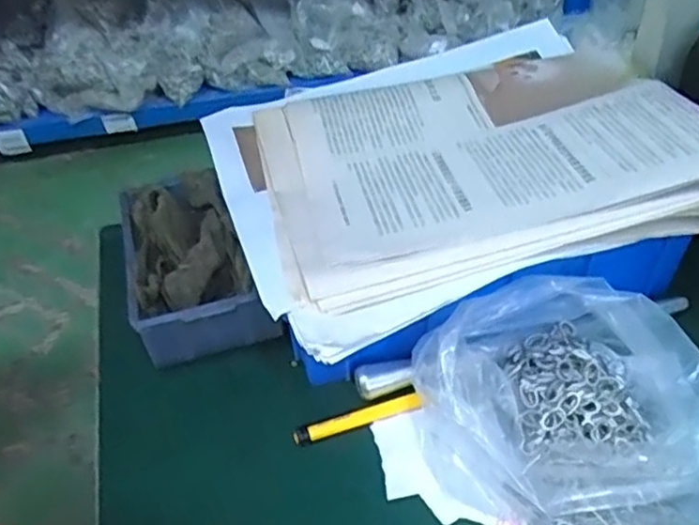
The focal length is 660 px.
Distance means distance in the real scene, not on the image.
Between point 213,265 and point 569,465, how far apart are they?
0.838ft

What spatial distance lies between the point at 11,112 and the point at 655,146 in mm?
2302

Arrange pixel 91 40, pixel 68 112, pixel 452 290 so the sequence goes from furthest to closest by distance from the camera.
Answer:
pixel 68 112
pixel 91 40
pixel 452 290

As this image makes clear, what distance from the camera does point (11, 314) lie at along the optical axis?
156.2 centimetres

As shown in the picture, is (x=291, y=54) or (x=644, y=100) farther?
(x=291, y=54)

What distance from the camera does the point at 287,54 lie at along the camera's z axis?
1809 millimetres

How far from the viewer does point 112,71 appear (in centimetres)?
184.6

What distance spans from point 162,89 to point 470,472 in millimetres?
1719

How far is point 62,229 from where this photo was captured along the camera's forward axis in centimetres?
171.5

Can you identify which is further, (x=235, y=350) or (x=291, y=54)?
(x=291, y=54)

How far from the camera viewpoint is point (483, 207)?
37.9cm

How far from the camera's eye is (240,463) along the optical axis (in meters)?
0.390

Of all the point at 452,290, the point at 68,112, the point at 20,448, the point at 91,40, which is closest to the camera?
the point at 452,290

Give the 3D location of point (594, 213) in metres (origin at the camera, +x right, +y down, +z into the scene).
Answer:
(0.137, -0.027, 0.362)

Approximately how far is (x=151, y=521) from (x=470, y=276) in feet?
0.702

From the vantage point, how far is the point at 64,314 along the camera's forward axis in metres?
1.552

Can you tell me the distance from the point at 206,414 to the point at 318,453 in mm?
75

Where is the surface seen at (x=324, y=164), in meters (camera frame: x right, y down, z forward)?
(-0.016, -0.063, 0.425)

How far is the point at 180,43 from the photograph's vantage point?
5.631ft

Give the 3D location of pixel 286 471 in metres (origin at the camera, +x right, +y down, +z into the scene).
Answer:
(-0.037, 0.123, 0.389)

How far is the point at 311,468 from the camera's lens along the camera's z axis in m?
0.390

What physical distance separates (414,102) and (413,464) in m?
0.243

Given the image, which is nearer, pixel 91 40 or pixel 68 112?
pixel 91 40
